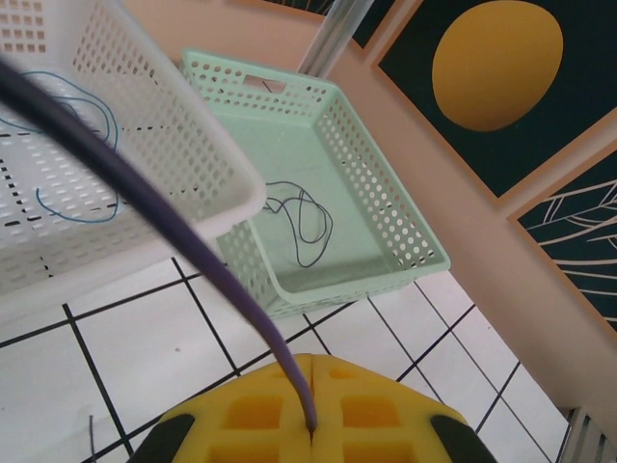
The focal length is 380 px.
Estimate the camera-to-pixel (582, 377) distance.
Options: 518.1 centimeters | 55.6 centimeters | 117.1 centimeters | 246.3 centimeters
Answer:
55.6 centimeters
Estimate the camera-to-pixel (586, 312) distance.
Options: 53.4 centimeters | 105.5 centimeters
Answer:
53.4 centimeters
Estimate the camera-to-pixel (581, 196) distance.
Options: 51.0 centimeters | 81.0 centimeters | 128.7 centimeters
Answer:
51.0 centimeters
